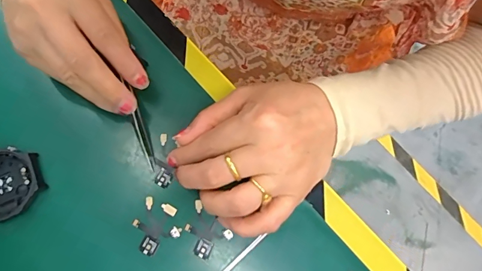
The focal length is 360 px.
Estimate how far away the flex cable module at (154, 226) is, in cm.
24.9
